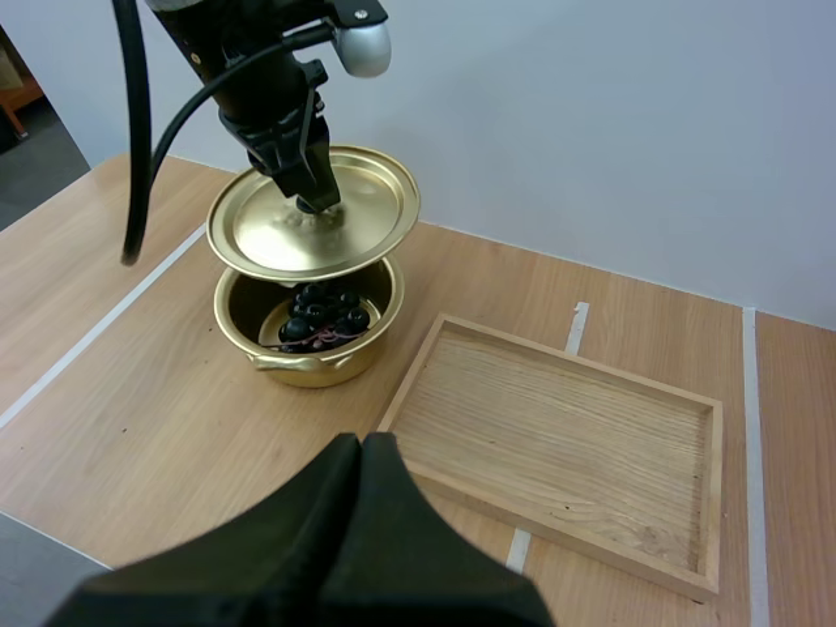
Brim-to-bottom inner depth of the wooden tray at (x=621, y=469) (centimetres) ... 1.6
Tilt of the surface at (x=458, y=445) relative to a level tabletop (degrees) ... 0
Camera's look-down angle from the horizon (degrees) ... 49
